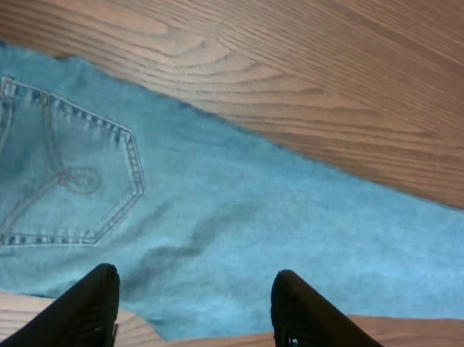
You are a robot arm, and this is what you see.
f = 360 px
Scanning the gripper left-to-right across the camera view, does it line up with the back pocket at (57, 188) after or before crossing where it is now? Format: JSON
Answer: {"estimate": "before"}
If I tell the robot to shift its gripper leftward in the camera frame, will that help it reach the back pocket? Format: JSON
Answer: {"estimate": "yes"}
